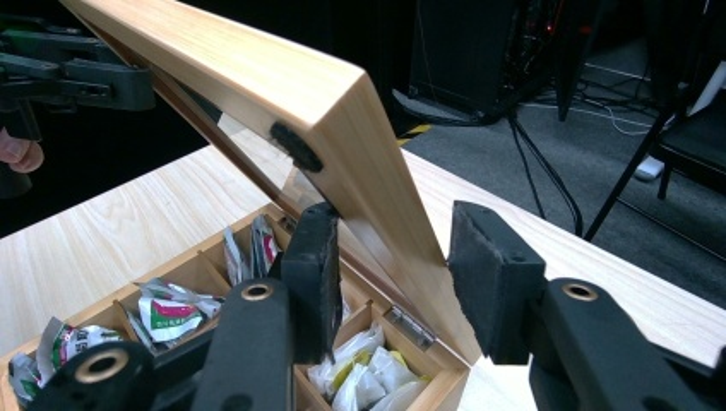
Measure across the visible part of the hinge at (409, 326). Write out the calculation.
Actual size: about 3.7 cm
Endpoints: (389, 310), (431, 345)
Size in pixels = sqrt((431 - 389)^2 + (345 - 310)^2) = 55 px
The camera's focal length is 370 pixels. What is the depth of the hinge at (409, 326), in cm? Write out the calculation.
Distance = focal length * actual size / size in pixels = 370 * 3.7 / 55 = 24.9 cm
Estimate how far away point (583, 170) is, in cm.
149.4
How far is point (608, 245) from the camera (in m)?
1.208
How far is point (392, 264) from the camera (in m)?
0.097
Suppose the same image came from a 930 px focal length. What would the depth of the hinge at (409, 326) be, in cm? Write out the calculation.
Distance = focal length * actual size / size in pixels = 930 * 3.7 / 55 = 62.6 cm
